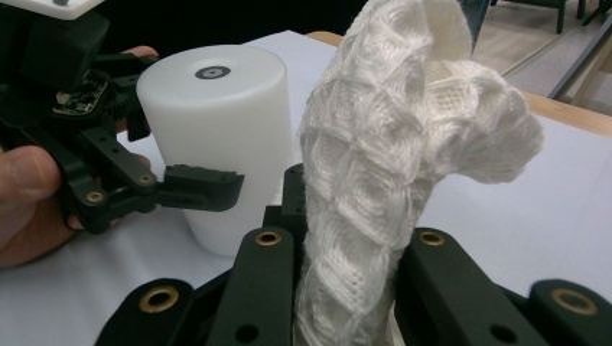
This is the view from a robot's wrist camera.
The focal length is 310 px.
For this image, determine the depth of the surface at (488,211). [inches]
Roughly 9.9 inches.
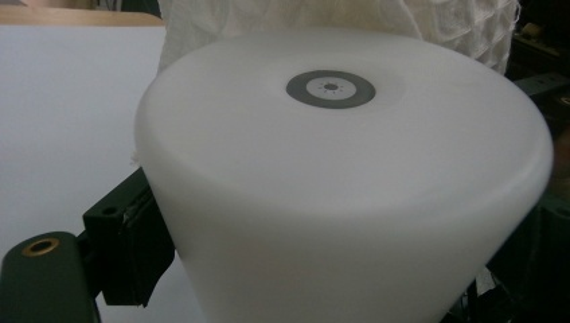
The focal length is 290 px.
For this image, determine the depth of the surface at (133,236). [inches]
Roughly 2.7 inches.
